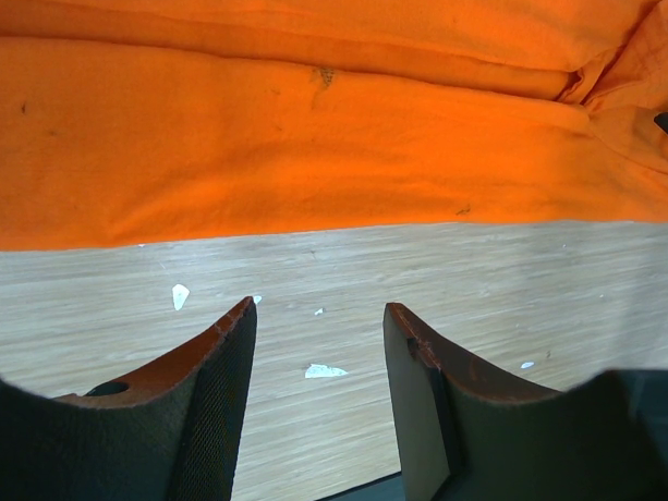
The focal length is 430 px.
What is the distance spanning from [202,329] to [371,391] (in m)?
0.15

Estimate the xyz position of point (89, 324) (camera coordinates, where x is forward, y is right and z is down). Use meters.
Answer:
(0.234, -0.135, 0.041)

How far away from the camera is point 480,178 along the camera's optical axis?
29.8 cm

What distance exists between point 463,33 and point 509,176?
0.350 ft

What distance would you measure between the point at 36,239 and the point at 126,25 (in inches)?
4.30

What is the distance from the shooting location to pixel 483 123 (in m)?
0.28

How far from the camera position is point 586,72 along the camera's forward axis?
0.29 metres

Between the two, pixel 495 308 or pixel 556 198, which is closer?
pixel 556 198

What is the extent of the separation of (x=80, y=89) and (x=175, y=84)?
0.136ft

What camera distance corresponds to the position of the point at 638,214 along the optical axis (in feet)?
1.25

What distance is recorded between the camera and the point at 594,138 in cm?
32.4

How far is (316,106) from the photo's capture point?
23.7 centimetres

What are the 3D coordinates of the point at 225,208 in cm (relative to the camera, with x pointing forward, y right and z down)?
(23.9, -6.1, -2.3)

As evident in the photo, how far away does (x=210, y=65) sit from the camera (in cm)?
20.8

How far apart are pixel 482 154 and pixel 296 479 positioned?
296 millimetres

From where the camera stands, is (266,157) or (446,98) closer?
(266,157)

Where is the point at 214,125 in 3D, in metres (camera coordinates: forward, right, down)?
(0.220, -0.062, -0.064)

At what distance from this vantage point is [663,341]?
1.726 feet

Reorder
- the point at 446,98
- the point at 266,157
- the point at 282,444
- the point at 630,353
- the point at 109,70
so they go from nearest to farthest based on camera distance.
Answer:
the point at 109,70
the point at 266,157
the point at 446,98
the point at 282,444
the point at 630,353

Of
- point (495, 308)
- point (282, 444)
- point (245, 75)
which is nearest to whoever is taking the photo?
point (245, 75)

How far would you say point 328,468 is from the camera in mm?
364

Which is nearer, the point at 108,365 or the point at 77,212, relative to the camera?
the point at 77,212

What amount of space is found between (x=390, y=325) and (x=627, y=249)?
0.40 metres
